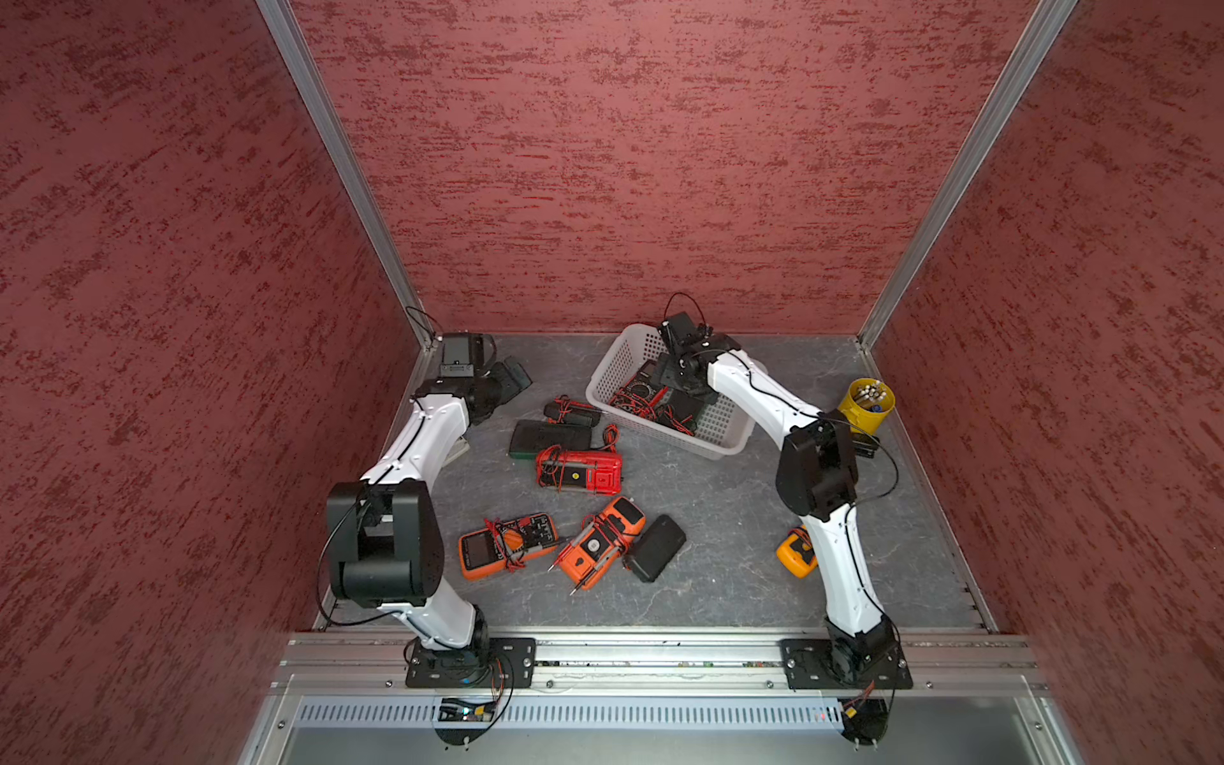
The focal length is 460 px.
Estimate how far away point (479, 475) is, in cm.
97.6
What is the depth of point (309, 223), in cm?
81.3
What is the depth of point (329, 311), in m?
0.873
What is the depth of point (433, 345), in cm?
123.9
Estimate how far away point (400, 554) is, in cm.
45.6
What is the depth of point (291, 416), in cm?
77.0
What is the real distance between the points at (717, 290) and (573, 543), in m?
0.694
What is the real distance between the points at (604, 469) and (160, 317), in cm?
67.0
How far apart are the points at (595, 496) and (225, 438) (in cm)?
59.2
